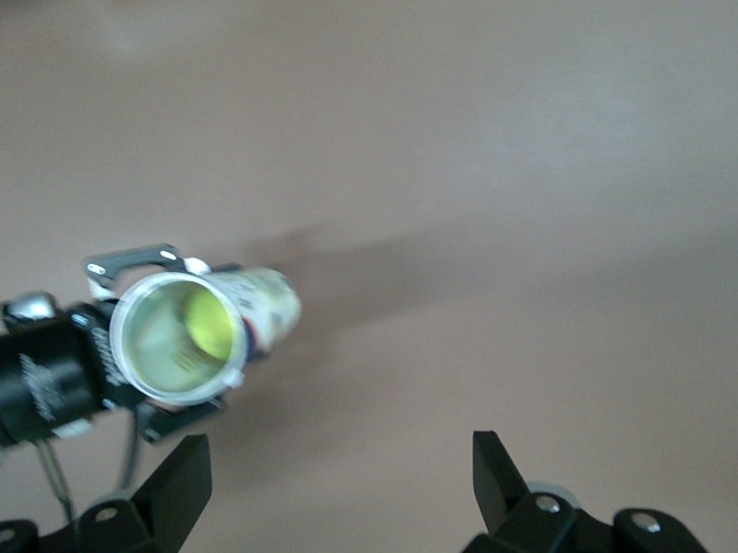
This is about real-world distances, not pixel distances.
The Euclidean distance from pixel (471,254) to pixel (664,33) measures 279 millimetres.
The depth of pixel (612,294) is 454 millimetres.
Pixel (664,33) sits 425 millimetres from the camera.
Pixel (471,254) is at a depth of 458 millimetres.
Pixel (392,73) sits 444 millimetres from the camera.
